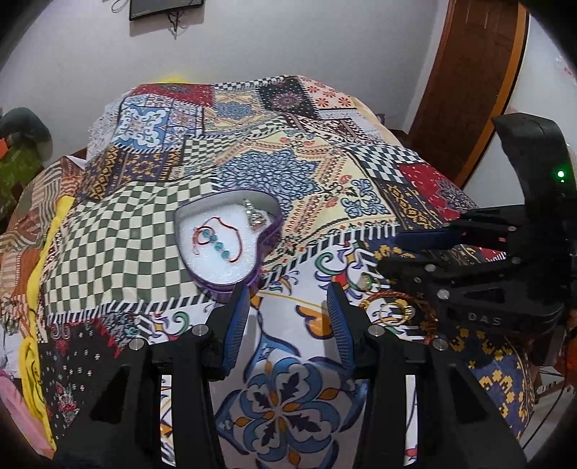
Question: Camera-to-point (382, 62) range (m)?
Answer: 1.245 m.

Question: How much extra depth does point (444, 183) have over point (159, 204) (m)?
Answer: 0.073 m.

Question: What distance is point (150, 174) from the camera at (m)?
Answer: 0.284 m.

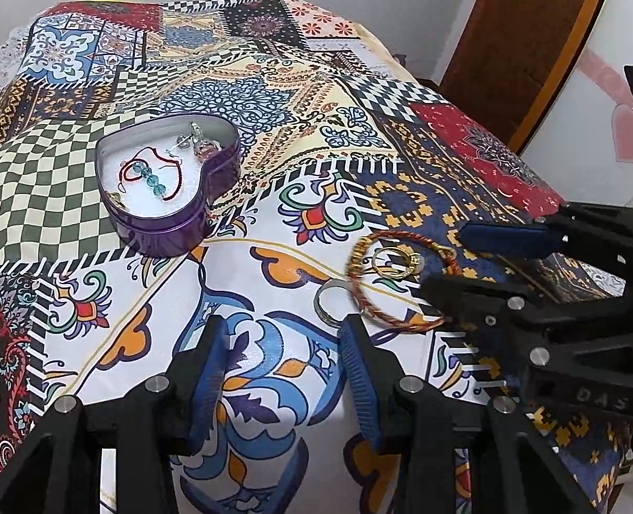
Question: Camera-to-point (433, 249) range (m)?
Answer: 0.165 m.

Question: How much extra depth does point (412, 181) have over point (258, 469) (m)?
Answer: 0.125 m.

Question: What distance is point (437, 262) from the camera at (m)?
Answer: 0.160 m.

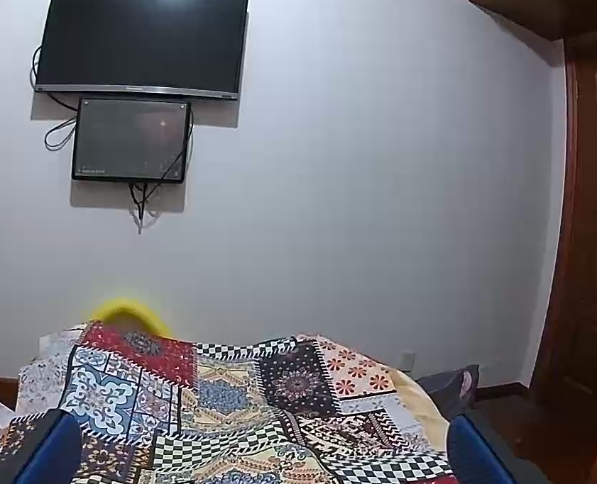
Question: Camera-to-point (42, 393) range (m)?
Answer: 0.613 m.

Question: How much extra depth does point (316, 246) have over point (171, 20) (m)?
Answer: 0.339 m.

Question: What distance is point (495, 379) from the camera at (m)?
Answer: 2.148 m.

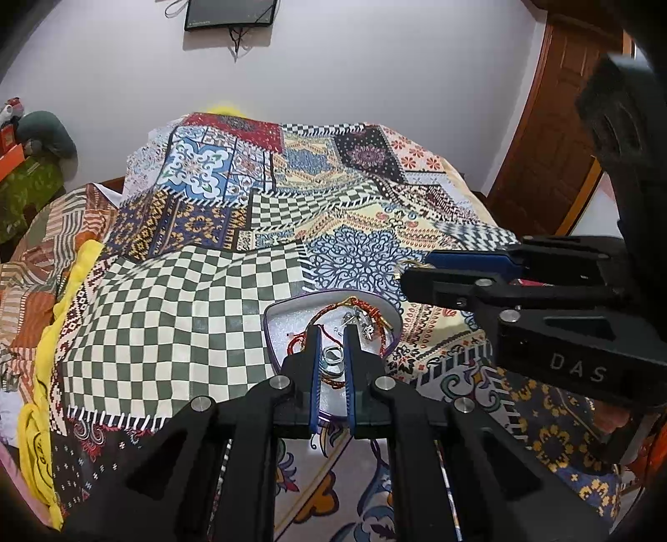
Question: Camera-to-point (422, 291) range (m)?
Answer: 0.124 m.

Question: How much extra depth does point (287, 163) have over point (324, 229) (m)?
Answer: 0.213 m.

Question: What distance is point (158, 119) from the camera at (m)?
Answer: 0.879 m.

